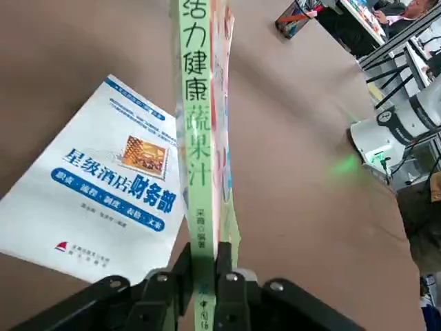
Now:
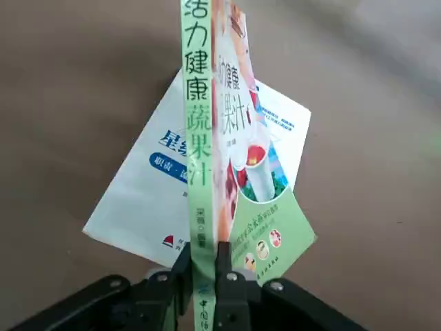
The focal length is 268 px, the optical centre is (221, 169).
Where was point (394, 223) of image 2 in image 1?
[278, 237]
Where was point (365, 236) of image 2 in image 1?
[252, 247]
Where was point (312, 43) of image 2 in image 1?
hidden
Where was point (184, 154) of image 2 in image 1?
[87, 170]
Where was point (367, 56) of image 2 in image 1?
[271, 98]
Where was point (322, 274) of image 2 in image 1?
hidden
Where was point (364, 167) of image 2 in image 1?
[258, 190]
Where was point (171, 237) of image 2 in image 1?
[64, 243]
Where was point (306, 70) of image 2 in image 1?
hidden
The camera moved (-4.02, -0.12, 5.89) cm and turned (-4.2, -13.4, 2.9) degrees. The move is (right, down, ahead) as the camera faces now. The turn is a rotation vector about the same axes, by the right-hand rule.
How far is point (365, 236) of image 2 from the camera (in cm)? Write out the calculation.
Match in image 1: (252, 247)
Lens distortion: small
Without the rotation = (252, 247) rotated by (4.2, 13.4, -2.9) degrees = (321, 227)
Parallax in x = 321 − 365 = -44 px
Pixels from centre = 321 − 221 = 100 px
Depth = (focal length × move right − pixels from centre × move ahead) / parallax = (268 × (-4.02) − 100 × 5.89) / (-44) = (-1077.36 − 589) / (-44) = -1666.36 / (-44) = 37.9 cm
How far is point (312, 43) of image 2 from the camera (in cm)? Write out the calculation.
Match in image 1: hidden, so can't triangulate
Estimated depth ≈ 50.5 cm
